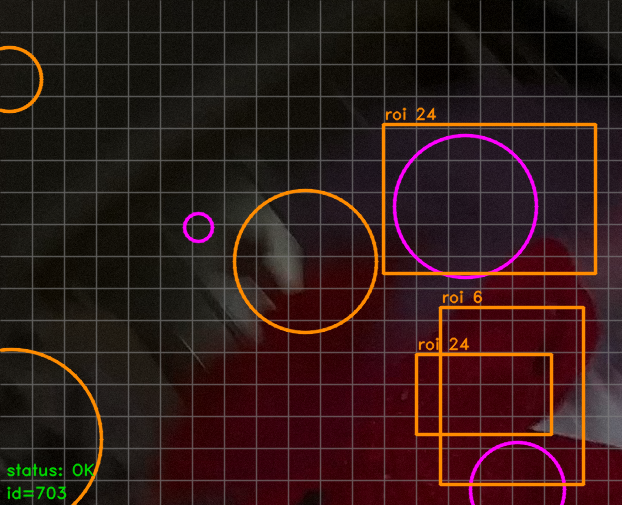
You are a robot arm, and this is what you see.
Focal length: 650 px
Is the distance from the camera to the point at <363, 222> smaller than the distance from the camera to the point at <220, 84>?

Yep.

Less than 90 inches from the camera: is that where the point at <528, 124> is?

Yep.

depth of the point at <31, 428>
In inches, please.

97.1 inches or so.

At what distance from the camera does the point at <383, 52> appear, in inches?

That's 136.4 inches.

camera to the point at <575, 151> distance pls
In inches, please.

Roughly 42.2 inches from the viewpoint.

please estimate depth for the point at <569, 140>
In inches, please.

Close to 43.2 inches.

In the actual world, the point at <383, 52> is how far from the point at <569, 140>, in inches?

My estimate is 99.8 inches.

